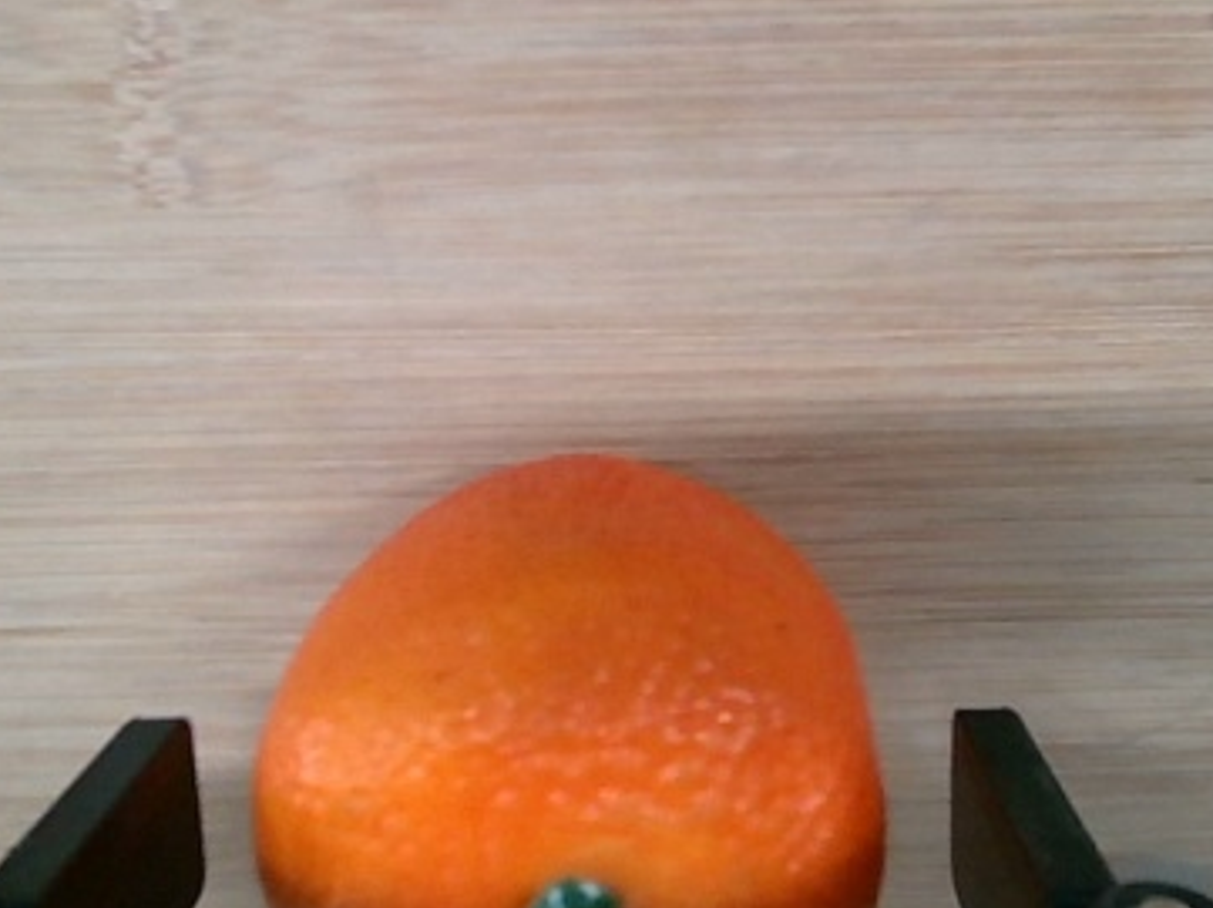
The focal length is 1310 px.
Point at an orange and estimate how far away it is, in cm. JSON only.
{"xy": [572, 788], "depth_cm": 11.6}
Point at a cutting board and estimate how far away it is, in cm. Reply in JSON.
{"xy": [1201, 300], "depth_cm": 16.5}
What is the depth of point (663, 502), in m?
0.141
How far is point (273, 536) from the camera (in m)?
0.171
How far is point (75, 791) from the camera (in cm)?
13.0
